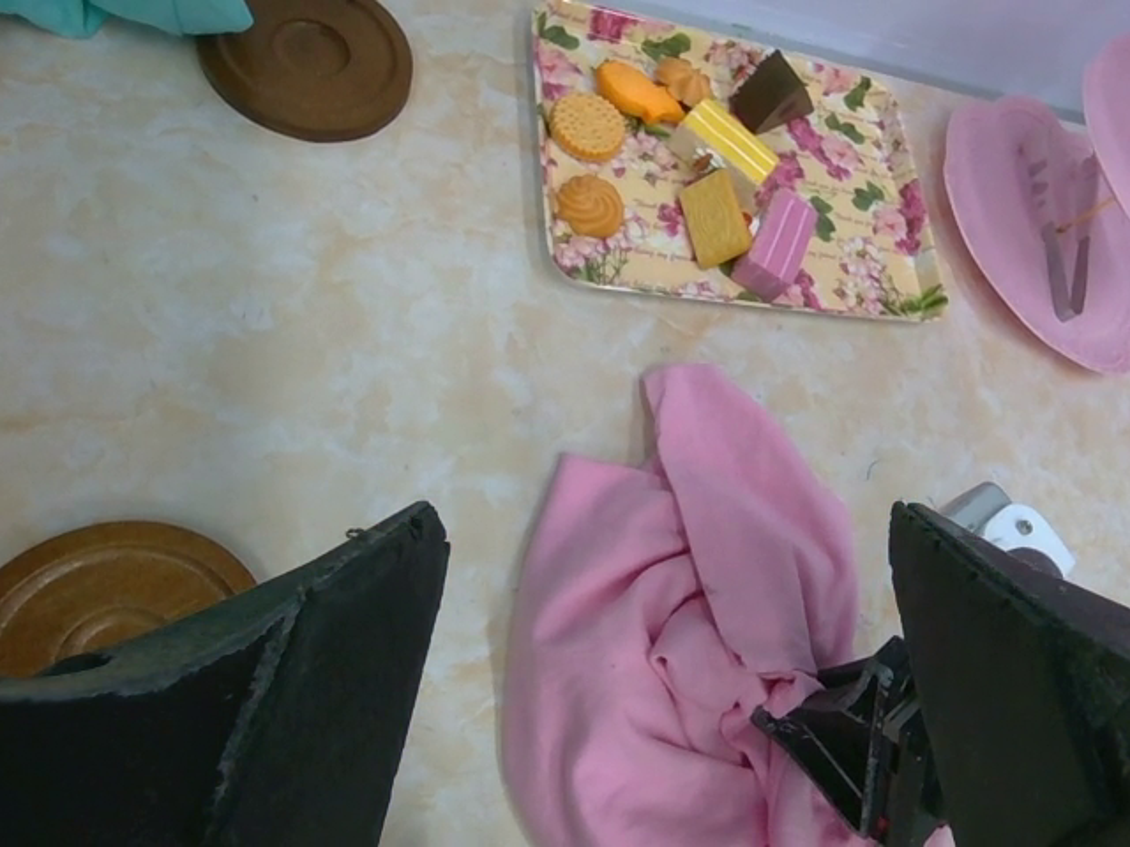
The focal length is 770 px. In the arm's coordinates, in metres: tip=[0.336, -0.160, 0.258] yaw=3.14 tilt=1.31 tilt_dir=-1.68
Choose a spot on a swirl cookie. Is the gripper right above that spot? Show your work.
Swirl cookie: at (588, 202)
Going straight down, the gripper lands at: (469, 661)
Offset right in the picture ≈ 0.038 m
Offset up in the picture ≈ 0.260 m
Picture right, in the arm's axes = (cos(yaw), sin(yaw)) = (cos(3.14), sin(3.14)) = (-1.000, 0.002)
Picture up, in the arm's axes = (-sin(yaw), cos(yaw)) = (-0.002, -1.000)
Move = offset right × picture right + offset up × picture up = 0.038 × (-1.000, 0.002) + 0.260 × (-0.002, -1.000) = (-0.039, -0.260) m
New position = tip + move = (0.336, -0.160) + (-0.039, -0.260) = (0.297, -0.420) m
Distance to move = √((-0.039)² + (-0.260)²) = 0.263 m
Lined up (within 0.02 m)? 0.263 ≥ 0.02, so no
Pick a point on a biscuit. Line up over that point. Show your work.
Biscuit: at (588, 127)
Going straight down, the gripper lands at: (469, 661)
Offset right in the picture ≈ 0.033 m
Offset up in the picture ≈ 0.314 m
Picture right, in the arm's axes = (cos(yaw), sin(yaw)) = (cos(3.14), sin(3.14)) = (-1.000, 0.002)
Picture up, in the arm's axes = (-sin(yaw), cos(yaw)) = (-0.002, -1.000)
Move = offset right × picture right + offset up × picture up = 0.033 × (-1.000, 0.002) + 0.314 × (-0.002, -1.000) = (-0.034, -0.314) m
New position = tip + move = (0.336, -0.160) + (-0.034, -0.314) = (0.302, -0.474) m
Distance to move = √((-0.034)² + (-0.314)²) = 0.316 m
Lined up to begin with (within 0.02 m)? 0.316 ≥ 0.02, so no
